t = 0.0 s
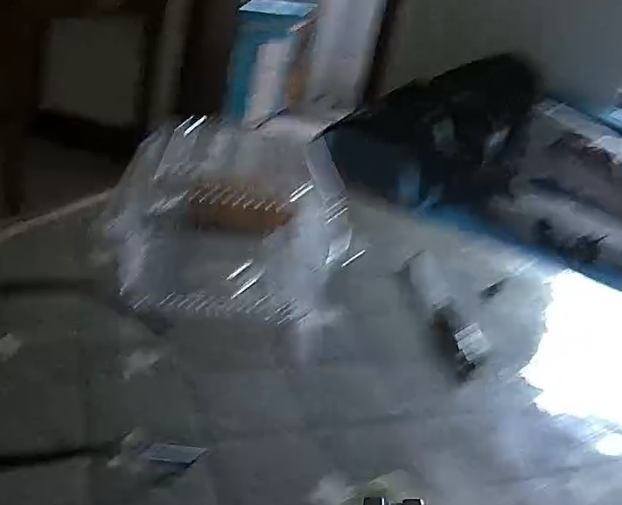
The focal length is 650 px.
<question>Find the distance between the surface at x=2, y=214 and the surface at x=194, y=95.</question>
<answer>I'd say 0.89 meters.</answer>
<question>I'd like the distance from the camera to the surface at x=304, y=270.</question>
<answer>0.40 meters.</answer>
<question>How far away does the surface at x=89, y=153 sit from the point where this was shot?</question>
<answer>Around 2.77 meters.</answer>
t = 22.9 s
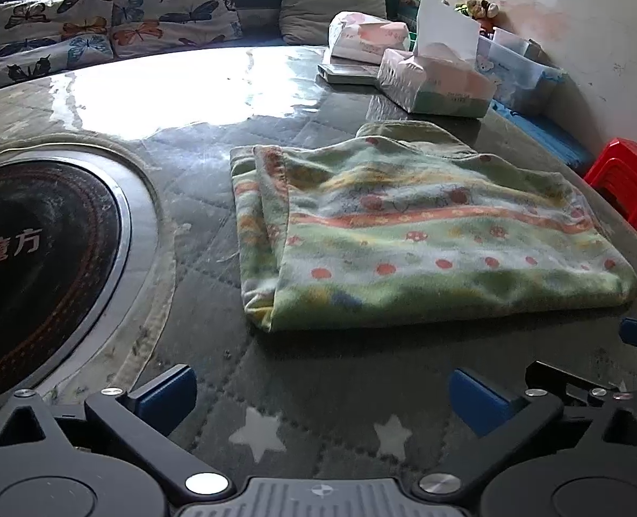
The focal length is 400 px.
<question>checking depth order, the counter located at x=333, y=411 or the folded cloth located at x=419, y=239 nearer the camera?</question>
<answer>Closer: the counter</answer>
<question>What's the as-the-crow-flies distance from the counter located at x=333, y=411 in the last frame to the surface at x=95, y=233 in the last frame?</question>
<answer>About 0.18 meters.</answer>
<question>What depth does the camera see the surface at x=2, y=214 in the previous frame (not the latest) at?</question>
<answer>The depth is 2.20 meters.</answer>
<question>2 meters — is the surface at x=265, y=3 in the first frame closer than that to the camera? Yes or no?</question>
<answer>No</answer>
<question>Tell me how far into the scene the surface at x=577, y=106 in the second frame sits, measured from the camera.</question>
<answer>It's about 1.38 meters away.</answer>
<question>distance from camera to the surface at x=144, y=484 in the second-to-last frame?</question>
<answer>0.25 meters from the camera.</answer>
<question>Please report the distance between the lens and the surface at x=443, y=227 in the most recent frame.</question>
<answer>It's 0.24 meters away.</answer>
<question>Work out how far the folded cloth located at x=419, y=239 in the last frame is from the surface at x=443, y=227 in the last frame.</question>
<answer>Close to 0.02 meters.</answer>
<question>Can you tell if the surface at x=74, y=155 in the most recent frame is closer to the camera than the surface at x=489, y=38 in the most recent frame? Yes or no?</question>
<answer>Yes</answer>
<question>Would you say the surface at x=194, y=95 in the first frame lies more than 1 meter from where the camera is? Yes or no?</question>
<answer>Yes</answer>
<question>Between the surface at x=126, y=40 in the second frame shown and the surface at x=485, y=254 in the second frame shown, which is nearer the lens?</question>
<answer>The surface at x=485, y=254 in the second frame shown, by the look of it.</answer>
